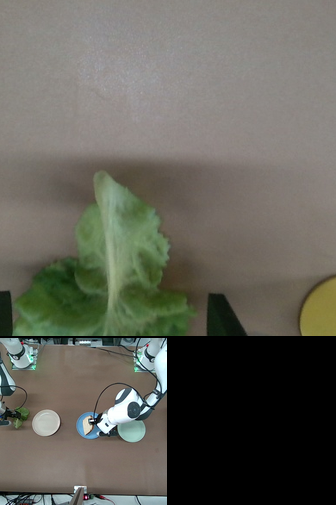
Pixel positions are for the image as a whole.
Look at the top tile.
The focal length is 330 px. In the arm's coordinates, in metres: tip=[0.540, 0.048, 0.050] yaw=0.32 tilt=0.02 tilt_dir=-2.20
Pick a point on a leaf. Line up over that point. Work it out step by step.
Leaf: pixel (107, 317)
Spot straight below the gripper: (117, 272)
Gap right in the picture ≈ -0.007 m
Gap up in the picture ≈ -0.031 m
Picture right, in the arm's axes = (cos(yaw), sin(yaw)) = (cos(0.32), sin(0.32)) = (0.949, 0.315)
Picture up, in the arm's axes = (-sin(yaw), cos(yaw)) = (-0.315, 0.949)
Move = gap right * picture right + gap up * picture up = -0.007 * (0.949, 0.315) + (-0.031) * (-0.315, 0.949) = (0.003, -0.032) m
Target = tip + move = (0.540, 0.048) + (0.003, -0.032) = (0.543, 0.016) m
Distance to move = sqrt(0.003^2 + (-0.032)^2) = 0.032 m
Lined up to begin with (within 0.02 m)? 0.032 >= 0.02, so no
